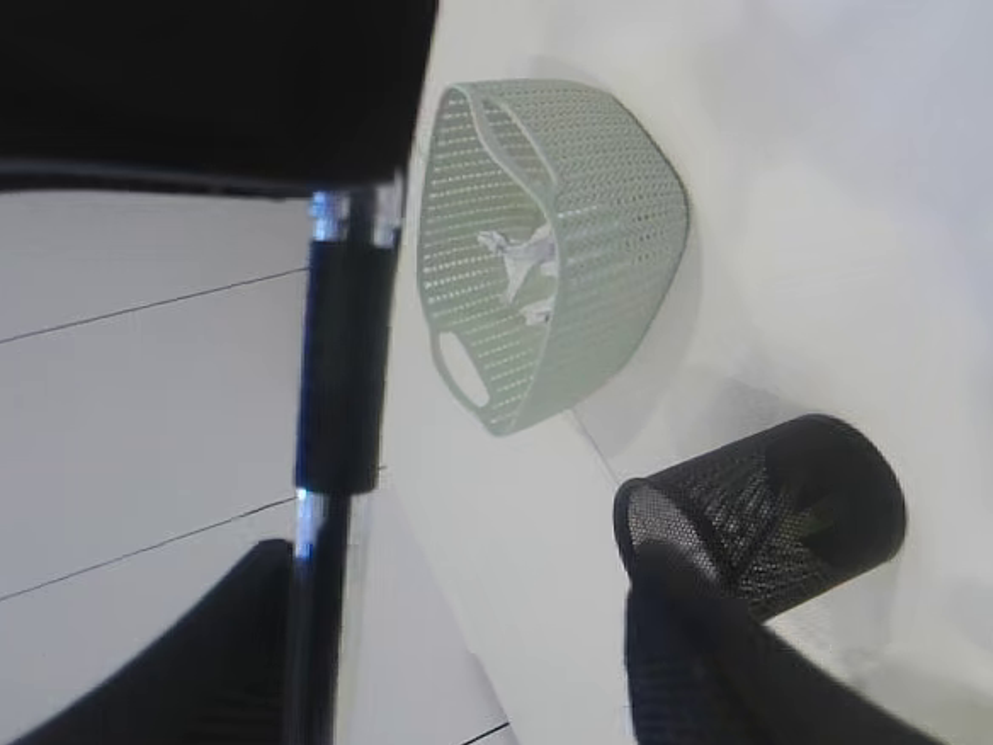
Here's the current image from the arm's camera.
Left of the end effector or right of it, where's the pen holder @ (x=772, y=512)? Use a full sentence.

Relative to the gripper, the pen holder is on the right.

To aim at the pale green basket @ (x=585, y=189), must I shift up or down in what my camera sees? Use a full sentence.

For pointing at the pale green basket, the required shift in the wrist image is up.

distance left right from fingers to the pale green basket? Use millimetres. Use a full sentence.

Measured left/right from the fingertips, the pale green basket sits 63 mm to the right.

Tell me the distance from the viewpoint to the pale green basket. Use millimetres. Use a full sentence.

Relative to the camera, the pale green basket sits at a depth of 414 mm.

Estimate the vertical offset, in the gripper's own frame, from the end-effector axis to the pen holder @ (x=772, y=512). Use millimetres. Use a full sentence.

In the gripper's frame, the vertical correction needed to align with the pen holder @ (x=772, y=512) is 110 mm down.

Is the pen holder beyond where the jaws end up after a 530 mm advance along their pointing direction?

no

